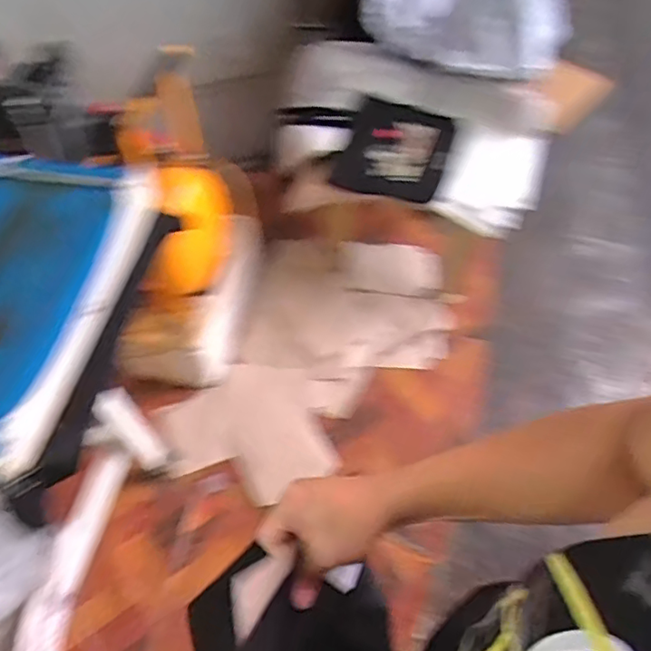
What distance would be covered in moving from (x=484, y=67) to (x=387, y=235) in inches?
21.54

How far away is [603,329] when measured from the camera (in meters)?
1.679

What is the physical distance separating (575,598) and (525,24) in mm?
1445

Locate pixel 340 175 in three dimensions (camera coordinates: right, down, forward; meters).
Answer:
(0.035, -0.358, 1.407)

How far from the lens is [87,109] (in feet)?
3.745

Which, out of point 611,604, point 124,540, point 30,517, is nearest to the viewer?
point 611,604

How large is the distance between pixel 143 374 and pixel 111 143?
0.607 m

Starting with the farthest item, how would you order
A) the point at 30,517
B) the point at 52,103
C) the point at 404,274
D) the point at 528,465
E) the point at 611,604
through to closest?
1. the point at 404,274
2. the point at 52,103
3. the point at 30,517
4. the point at 528,465
5. the point at 611,604

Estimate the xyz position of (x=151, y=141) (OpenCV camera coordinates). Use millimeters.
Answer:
(-349, -367, 1176)

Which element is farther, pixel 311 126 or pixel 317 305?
pixel 317 305

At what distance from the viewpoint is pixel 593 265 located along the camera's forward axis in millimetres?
1802

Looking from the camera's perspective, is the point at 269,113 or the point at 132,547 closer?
the point at 132,547

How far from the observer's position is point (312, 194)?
143.2 centimetres

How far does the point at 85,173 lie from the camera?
0.741 m

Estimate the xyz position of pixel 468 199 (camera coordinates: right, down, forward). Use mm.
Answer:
(329, -290, 1358)

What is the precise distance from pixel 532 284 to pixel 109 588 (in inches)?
54.65

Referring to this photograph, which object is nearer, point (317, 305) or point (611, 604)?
point (611, 604)

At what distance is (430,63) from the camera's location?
141.9 centimetres

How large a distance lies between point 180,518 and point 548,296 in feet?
3.912

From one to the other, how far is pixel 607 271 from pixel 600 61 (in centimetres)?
77.6

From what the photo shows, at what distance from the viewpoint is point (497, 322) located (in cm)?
167.8

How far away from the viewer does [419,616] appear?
1261mm

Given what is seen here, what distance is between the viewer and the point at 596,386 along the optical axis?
1622 millimetres
